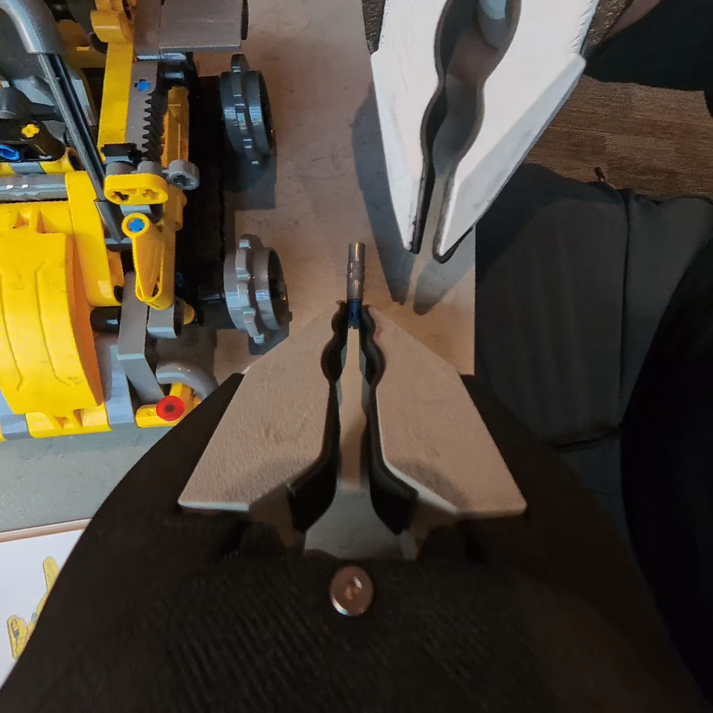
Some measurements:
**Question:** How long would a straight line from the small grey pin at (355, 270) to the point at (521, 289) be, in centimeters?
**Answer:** 17.2 cm

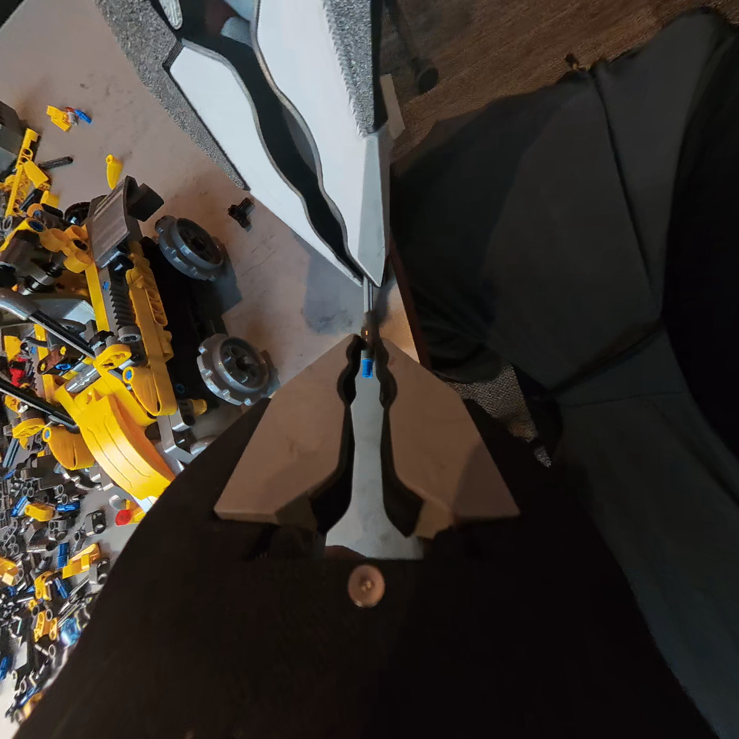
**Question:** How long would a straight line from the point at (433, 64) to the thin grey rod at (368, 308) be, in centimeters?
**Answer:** 114.1 cm

